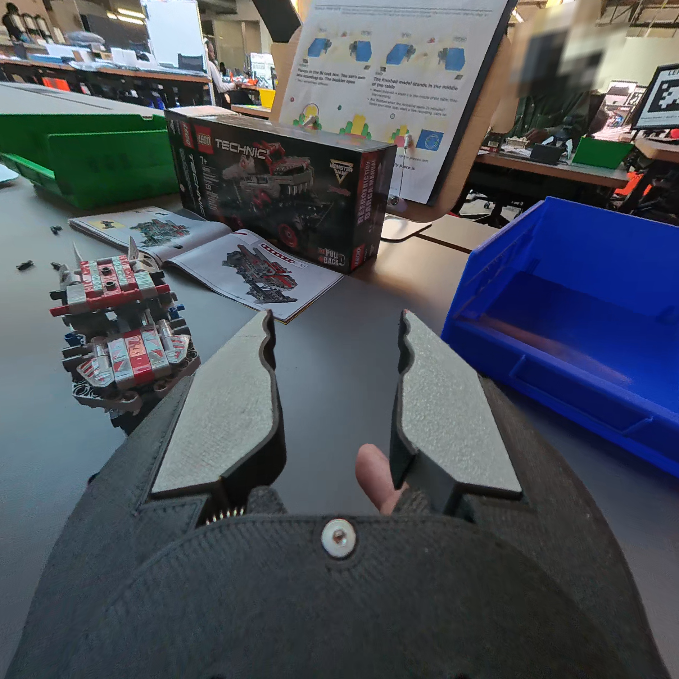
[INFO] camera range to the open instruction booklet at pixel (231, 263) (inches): 14
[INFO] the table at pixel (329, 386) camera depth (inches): 9
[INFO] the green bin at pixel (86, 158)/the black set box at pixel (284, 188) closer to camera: black set box
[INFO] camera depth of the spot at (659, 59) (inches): 155
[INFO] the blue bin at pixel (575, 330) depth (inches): 13
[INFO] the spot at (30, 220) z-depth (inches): 17
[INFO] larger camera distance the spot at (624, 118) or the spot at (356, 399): spot at (624, 118)
